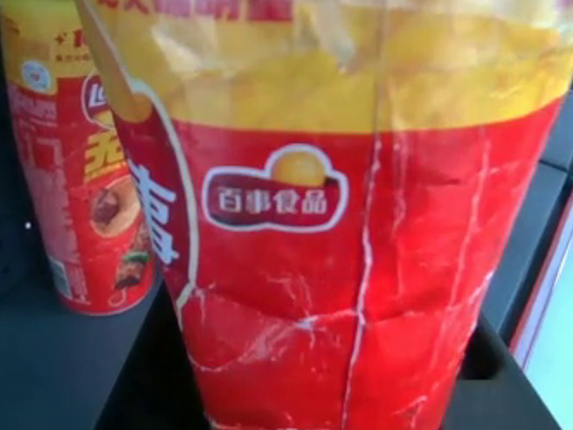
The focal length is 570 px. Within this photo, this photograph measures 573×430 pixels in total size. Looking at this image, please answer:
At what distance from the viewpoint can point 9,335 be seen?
13.10 inches

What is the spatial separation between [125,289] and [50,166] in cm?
10.3

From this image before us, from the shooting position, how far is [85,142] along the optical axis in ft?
0.913

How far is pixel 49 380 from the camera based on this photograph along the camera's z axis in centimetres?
31.6

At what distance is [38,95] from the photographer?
0.259 m

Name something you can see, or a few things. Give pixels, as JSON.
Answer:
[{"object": "pack", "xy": [368, 263]}]

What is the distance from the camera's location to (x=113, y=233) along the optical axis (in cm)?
32.1

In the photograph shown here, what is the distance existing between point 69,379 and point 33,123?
0.149 m

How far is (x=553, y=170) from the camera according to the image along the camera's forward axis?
1.929 feet

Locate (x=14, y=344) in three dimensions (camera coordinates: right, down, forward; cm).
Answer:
(-16.5, 7.8, 33.0)

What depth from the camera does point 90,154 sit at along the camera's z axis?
285mm

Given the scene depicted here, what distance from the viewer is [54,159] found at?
280 mm

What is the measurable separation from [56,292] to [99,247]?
64mm

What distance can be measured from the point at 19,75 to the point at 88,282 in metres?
0.132

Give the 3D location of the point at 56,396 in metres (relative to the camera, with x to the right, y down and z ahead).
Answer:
(-0.131, 0.103, 0.310)
